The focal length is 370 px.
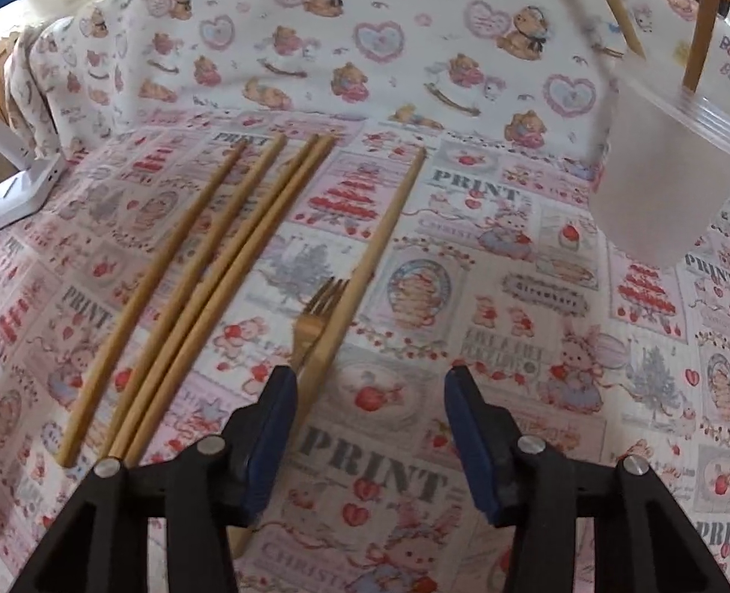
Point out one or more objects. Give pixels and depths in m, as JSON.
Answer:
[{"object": "wooden fork", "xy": [319, 319], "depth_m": 0.151}, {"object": "tablecloth", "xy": [373, 468], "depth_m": 0.119}, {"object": "frosted plastic cup", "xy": [668, 187], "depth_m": 0.126}]

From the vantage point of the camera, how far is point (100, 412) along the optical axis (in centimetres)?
12.9

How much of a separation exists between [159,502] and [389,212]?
16.8 centimetres

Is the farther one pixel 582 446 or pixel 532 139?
pixel 532 139

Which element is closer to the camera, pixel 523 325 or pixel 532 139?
pixel 523 325

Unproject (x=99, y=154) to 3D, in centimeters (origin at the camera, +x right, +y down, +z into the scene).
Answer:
(-28.5, -14.7, 29.5)

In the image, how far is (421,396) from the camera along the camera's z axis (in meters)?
0.134

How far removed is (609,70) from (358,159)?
0.577 feet

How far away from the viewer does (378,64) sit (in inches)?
8.51

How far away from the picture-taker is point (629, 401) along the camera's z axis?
123mm

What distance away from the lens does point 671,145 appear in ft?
0.362

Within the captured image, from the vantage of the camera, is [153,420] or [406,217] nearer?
[153,420]

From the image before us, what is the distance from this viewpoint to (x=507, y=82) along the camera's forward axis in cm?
19.5

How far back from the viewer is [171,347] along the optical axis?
5.67 inches

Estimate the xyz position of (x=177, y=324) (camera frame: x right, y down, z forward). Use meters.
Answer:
(-0.085, 0.013, 0.152)

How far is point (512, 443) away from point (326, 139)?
8.81 inches

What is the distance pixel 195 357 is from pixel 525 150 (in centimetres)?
23.9

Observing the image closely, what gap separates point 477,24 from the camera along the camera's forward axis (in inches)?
6.67
